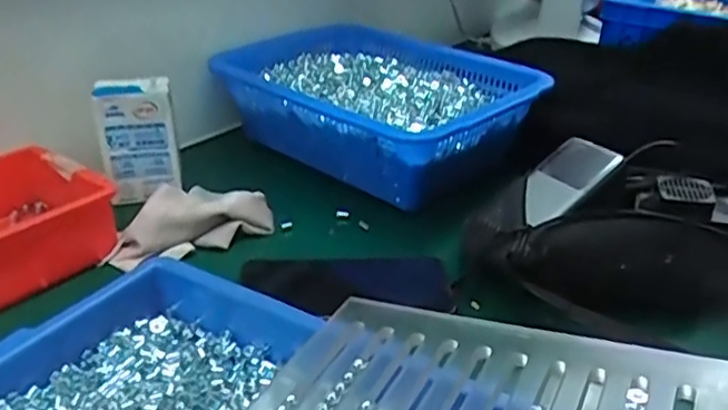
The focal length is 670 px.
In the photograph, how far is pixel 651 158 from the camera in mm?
602

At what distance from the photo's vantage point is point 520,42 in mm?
1088

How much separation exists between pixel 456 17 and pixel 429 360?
77.6 cm

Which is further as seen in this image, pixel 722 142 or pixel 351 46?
pixel 351 46

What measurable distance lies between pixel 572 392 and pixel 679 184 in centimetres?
29.3

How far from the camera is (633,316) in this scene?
0.475 m

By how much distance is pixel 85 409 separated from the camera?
1.241 feet

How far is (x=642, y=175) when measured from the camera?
1.936ft

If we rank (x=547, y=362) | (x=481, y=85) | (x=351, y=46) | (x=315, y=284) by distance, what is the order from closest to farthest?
(x=547, y=362), (x=315, y=284), (x=481, y=85), (x=351, y=46)

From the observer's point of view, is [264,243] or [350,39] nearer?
[264,243]

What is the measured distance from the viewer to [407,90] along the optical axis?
699mm

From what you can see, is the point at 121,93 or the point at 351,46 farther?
the point at 351,46

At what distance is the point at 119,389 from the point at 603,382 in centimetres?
27.1

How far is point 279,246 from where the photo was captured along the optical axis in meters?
0.588

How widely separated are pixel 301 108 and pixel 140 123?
145 mm

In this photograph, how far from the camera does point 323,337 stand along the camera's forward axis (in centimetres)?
40.1

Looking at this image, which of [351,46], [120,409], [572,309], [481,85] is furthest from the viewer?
[351,46]

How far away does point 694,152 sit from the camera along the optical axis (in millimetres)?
605

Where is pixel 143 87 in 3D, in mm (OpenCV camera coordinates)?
(-195, -104, 592)

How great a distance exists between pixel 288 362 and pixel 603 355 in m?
0.187

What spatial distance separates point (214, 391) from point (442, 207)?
0.277m

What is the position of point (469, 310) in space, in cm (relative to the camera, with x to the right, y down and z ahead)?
(7.8, 7.8, 49.7)

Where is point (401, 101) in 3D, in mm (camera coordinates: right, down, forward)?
(37, -103, 670)
